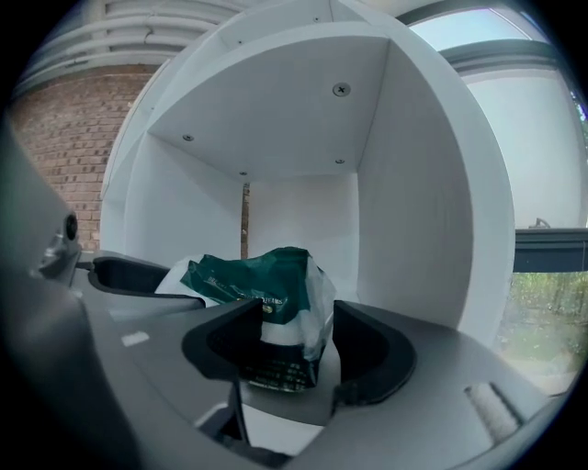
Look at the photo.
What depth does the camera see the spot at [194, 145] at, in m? about 0.148 m
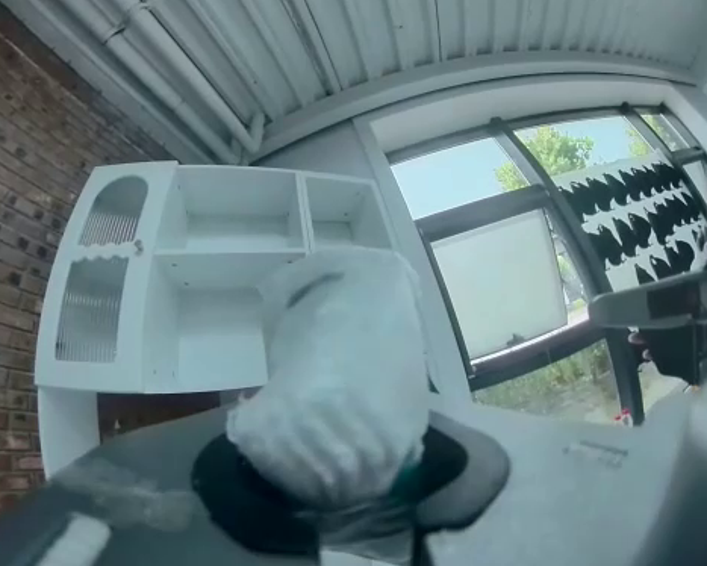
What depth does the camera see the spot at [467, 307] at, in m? about 1.281 m
